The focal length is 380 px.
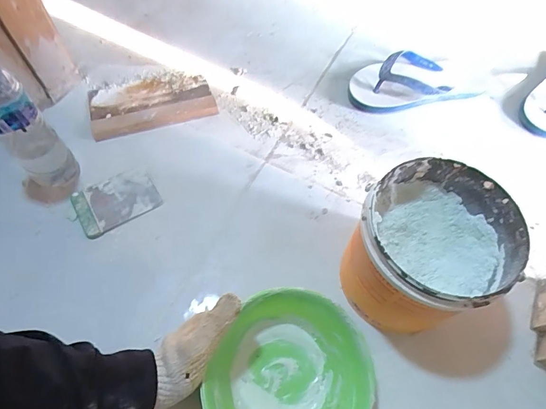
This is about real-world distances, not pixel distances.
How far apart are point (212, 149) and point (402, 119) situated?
32.2 cm

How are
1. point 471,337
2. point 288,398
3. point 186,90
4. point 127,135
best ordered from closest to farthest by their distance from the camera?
point 288,398 < point 471,337 < point 127,135 < point 186,90

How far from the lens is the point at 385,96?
63.9 cm

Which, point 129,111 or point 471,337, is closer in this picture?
point 471,337

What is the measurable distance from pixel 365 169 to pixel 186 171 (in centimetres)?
28.1

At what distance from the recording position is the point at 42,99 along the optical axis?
2.084 feet

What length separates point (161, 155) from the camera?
0.615m

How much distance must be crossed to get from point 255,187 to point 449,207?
10.52 inches

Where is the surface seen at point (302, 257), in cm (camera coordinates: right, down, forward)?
(4.0, 7.3, 52.3)

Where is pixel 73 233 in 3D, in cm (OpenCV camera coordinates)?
(-28.1, 4.0, 53.1)

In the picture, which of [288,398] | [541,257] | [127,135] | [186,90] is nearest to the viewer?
[288,398]

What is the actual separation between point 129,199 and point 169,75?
0.261 meters

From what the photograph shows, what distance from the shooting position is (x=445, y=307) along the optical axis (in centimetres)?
33.6

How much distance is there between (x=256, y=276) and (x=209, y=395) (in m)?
0.182

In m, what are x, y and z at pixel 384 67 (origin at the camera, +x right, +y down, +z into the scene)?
(0.186, -0.228, 0.627)

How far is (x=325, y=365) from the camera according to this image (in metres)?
0.433

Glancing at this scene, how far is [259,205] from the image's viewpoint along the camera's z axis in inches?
21.57

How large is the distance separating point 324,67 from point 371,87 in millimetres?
106

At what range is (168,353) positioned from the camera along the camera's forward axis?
35.7 centimetres

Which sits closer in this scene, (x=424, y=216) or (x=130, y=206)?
(x=424, y=216)

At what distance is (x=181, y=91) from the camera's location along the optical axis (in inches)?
26.53

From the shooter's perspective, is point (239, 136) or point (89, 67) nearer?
point (239, 136)

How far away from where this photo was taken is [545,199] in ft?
1.857
